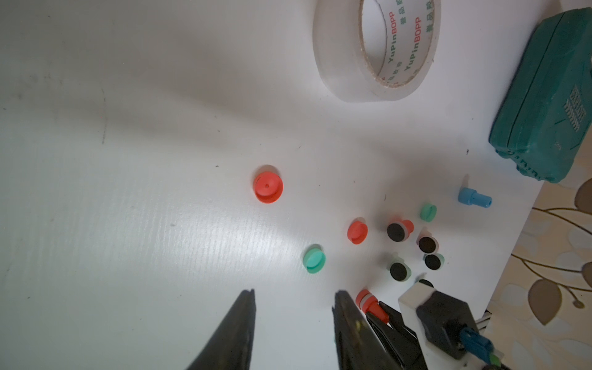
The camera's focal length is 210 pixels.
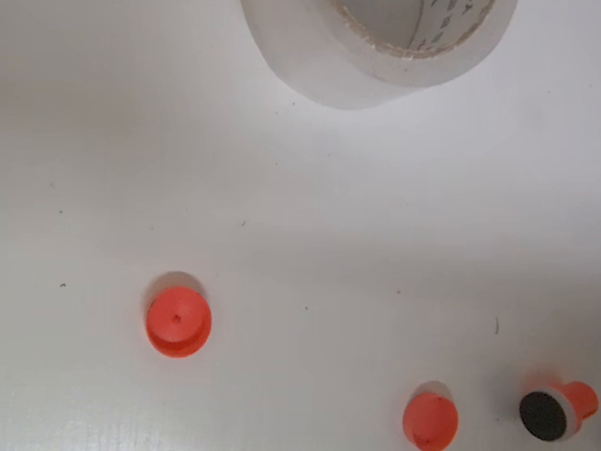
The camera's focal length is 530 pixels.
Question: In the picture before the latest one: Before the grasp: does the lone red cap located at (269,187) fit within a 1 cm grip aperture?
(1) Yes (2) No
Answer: 2

